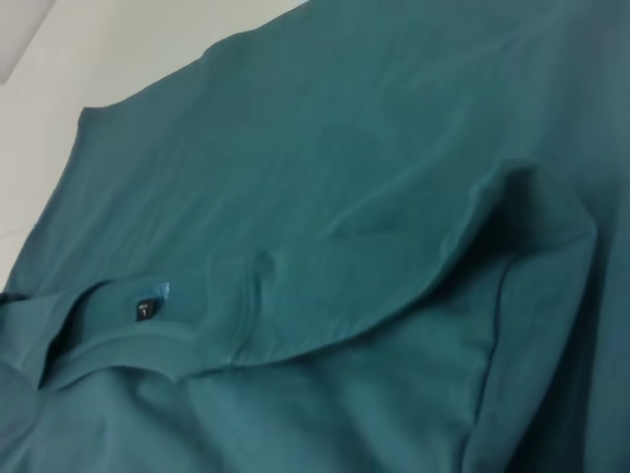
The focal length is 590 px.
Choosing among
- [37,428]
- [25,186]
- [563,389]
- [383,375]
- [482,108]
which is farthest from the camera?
[25,186]

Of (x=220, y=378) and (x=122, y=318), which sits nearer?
(x=220, y=378)

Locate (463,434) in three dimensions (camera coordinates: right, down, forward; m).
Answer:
(0.053, 0.073, 0.225)

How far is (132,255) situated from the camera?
43.6 centimetres

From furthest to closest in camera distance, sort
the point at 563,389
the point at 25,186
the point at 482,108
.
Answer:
the point at 25,186
the point at 482,108
the point at 563,389

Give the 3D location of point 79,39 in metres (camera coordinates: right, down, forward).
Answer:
(-0.339, -0.280, 0.847)

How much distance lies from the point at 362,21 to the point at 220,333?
9.58 inches

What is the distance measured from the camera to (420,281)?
0.898 ft

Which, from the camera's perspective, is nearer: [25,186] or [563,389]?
[563,389]

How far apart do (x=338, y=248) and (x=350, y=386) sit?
7.9cm

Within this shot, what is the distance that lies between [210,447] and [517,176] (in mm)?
192

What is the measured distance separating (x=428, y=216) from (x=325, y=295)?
6.5 cm

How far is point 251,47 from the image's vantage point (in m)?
0.504

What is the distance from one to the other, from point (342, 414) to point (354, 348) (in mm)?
31

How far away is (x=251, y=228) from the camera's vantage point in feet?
1.220

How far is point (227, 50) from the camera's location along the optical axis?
1.713ft

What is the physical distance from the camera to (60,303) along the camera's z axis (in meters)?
0.457

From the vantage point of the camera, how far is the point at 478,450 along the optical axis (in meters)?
0.219

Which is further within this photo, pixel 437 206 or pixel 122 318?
pixel 122 318

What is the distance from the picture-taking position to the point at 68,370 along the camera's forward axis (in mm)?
402

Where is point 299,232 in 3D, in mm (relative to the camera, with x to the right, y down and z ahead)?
(-12, -4, 342)

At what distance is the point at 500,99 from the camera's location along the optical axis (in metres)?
0.307

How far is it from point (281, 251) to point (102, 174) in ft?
0.908
